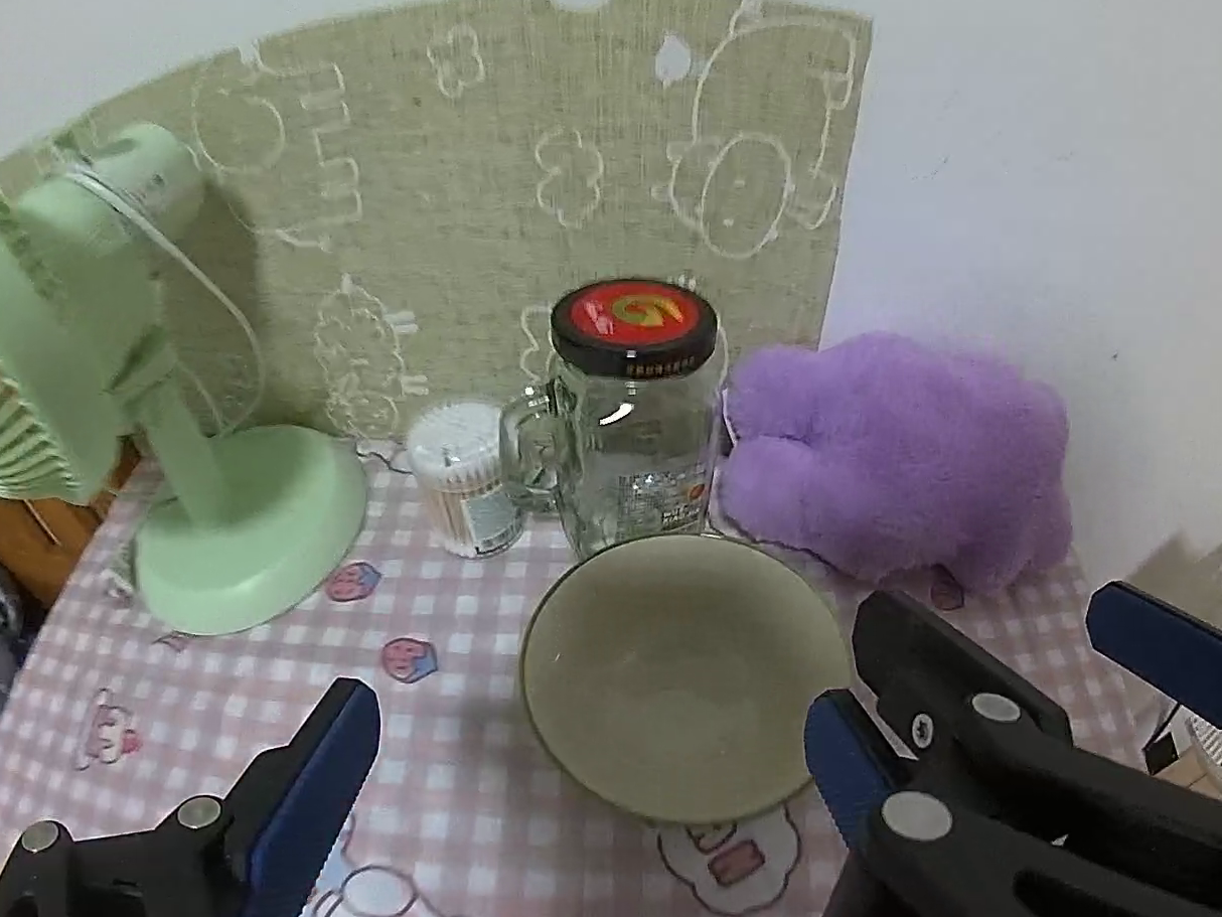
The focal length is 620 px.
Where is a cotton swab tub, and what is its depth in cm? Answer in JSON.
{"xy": [463, 472], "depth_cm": 30.1}
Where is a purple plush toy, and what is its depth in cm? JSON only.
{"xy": [893, 451], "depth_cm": 28.9}
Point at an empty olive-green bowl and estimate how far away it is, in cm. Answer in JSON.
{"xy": [677, 671], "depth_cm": 26.3}
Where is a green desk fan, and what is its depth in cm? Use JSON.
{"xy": [77, 381], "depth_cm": 16.3}
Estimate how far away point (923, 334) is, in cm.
32.3
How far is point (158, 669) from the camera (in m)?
0.293
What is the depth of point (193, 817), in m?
0.069
